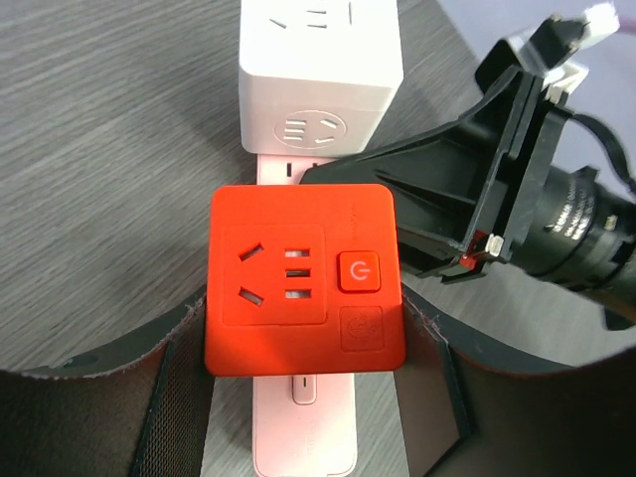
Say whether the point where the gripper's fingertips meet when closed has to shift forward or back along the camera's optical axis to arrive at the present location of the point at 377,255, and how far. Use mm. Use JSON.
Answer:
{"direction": "back", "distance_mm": 27}

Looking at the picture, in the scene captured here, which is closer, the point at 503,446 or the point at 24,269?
the point at 503,446

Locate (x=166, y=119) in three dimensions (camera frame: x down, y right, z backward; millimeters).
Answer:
(-62, -78, -197)

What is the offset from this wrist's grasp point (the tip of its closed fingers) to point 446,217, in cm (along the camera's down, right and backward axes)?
(-2.9, 6.2, -3.1)

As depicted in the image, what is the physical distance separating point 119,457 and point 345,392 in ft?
0.41

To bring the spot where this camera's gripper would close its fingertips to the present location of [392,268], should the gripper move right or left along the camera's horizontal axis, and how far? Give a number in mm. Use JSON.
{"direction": "right", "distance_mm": 26}

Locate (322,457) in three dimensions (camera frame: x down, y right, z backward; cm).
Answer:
(9.3, 0.2, -16.5)

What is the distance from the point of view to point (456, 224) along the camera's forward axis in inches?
7.03

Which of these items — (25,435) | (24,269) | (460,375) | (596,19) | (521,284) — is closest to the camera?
(25,435)

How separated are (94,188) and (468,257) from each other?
17.3 centimetres

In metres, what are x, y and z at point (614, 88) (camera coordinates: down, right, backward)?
(-0.135, 0.263, -0.343)

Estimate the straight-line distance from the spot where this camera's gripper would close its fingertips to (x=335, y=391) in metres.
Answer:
0.06

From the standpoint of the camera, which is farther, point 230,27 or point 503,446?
point 230,27

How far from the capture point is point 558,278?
0.20 metres

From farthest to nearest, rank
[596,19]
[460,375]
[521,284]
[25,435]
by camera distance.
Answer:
[521,284], [596,19], [460,375], [25,435]

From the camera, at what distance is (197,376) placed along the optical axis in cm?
10.5

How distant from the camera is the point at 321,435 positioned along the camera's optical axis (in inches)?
6.63

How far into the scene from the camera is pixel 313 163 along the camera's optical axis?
19.4cm

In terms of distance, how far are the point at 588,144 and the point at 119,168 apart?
0.41 m

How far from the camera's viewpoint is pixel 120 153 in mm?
183

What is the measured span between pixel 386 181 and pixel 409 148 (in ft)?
0.07

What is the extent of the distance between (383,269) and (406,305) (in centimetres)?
1.3

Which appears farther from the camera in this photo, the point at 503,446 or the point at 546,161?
the point at 546,161

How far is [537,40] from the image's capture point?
0.21 metres

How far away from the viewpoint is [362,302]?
0.12 m

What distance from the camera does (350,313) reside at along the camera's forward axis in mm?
118

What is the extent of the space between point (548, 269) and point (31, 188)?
24.6 centimetres
